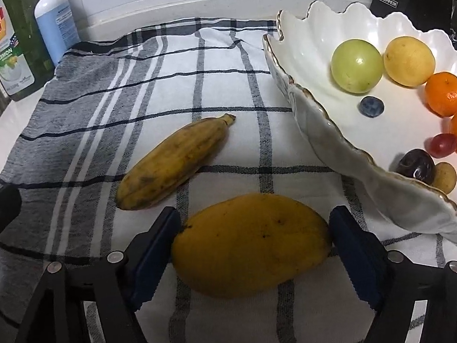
Q: A horizontal line sweeps down the photo from the top edge. Which of the spotted banana or the yellow mango does it touch first?
A: The spotted banana
Q: Which direction, right or left, is a sideways-moving arm going if it passes over the spotted banana before the yellow mango?
A: Right
Q: Sliding the spotted banana away from the yellow mango? Push it right or left, as the camera sees it?
A: Left
Q: Going from the top of the image toward the bottom, which do you get to later: the spotted banana or the yellow mango?
A: The yellow mango
Q: If both were the same real size, which would look smaller in the photo: the yellow mango or the spotted banana?
A: The spotted banana
Q: Would the lens need a shorter focus distance for the yellow mango than for the spotted banana?
A: Yes
